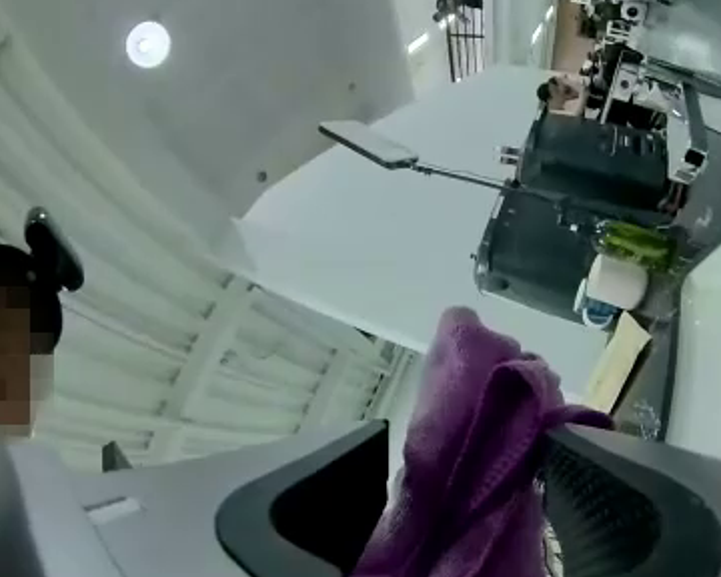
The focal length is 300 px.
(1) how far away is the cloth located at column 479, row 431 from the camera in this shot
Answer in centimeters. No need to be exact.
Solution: It's about 9 centimeters away.
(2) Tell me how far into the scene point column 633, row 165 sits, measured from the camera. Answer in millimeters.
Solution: About 1148 millimeters from the camera.
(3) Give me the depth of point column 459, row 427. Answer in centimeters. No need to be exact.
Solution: 10 centimeters, roughly.
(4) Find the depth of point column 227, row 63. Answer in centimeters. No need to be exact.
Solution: Approximately 395 centimeters.
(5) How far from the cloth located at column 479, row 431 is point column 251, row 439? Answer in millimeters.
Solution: About 3059 millimeters apart.
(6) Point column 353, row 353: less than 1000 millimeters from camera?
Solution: no
